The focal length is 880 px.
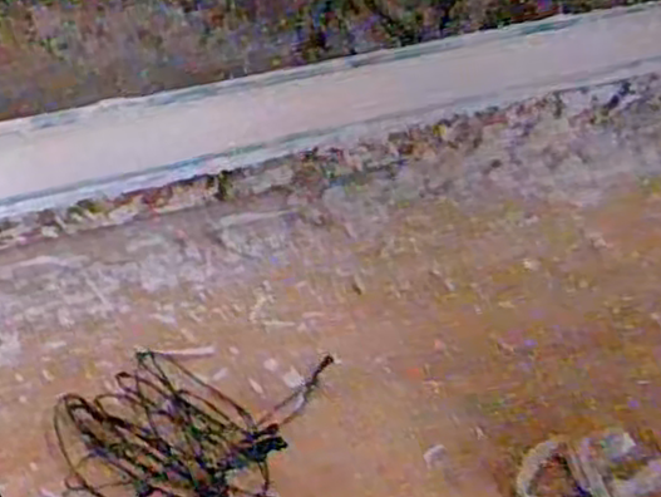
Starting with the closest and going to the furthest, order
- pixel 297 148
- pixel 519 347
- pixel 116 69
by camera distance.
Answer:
pixel 519 347 < pixel 297 148 < pixel 116 69

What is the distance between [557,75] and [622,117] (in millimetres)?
86

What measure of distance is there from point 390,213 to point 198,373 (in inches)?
9.67

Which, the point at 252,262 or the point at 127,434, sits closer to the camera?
the point at 127,434

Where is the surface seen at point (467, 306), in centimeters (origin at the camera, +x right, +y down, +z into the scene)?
(10.2, 4.5, 68.4)

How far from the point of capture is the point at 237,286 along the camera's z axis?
670 millimetres

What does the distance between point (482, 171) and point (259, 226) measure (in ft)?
0.725

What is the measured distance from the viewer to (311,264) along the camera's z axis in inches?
27.75

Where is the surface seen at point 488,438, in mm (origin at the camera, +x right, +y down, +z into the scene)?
(104, 126, 592)

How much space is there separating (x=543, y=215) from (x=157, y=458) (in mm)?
424

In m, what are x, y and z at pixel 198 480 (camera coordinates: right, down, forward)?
(-0.080, 0.141, 0.523)

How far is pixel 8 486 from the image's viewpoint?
500mm

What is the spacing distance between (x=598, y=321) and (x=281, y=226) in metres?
0.254

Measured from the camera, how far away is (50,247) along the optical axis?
66.9 centimetres

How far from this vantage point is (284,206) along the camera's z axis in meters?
0.743

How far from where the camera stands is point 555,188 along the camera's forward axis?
32.72 inches

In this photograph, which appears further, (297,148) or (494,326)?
(297,148)

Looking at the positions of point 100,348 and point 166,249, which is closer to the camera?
point 100,348

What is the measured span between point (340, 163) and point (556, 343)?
0.753 feet

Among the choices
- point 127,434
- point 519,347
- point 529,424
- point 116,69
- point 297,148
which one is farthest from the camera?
point 116,69

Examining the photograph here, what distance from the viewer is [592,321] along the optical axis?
672 millimetres

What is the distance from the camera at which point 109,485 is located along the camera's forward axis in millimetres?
512

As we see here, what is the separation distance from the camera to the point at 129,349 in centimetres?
59.5
